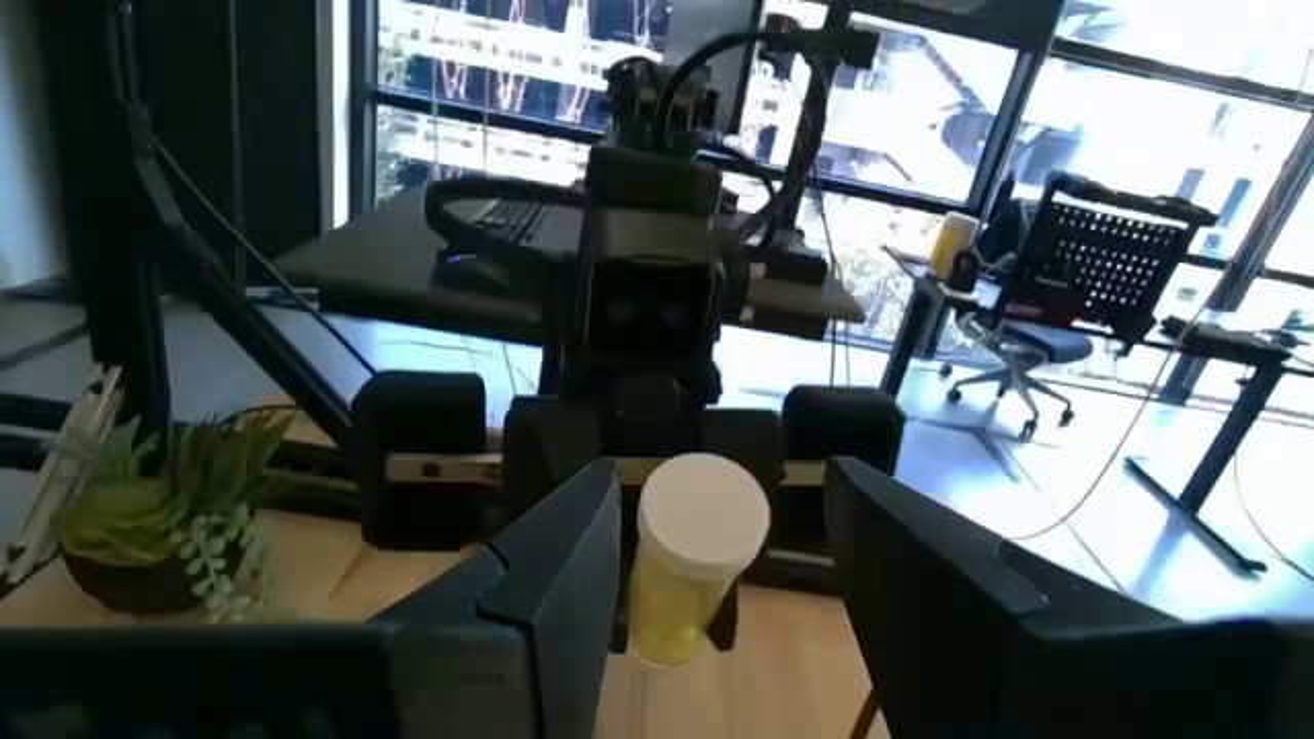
Q: Please report the distance between the lens and the pale yellow medicine bottle seen at column 705, row 510. Answer in a sentence.
A: The pale yellow medicine bottle seen at column 705, row 510 sits about 12.7 centimeters away.
Q: The pale yellow medicine bottle seen at column 705, row 510: how wide? Tell me briefly.
A: Probably around 2.2 centimeters.
